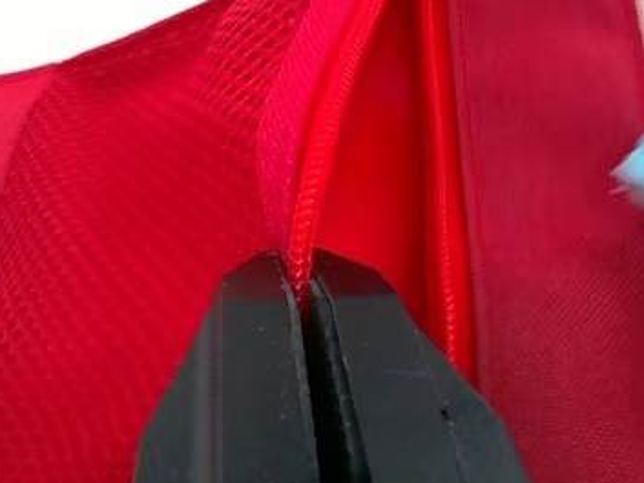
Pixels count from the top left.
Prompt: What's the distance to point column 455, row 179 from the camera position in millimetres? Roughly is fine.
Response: The depth is 114 mm.

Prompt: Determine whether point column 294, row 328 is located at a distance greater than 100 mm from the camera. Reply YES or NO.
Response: NO

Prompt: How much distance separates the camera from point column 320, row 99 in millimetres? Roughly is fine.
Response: Looks like 100 mm.

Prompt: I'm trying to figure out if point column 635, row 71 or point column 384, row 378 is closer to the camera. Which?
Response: Point column 384, row 378 sits closer.

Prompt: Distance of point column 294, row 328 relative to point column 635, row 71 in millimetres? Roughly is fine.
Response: roughly 81 mm

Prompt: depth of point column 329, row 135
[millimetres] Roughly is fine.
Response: That's 97 mm.

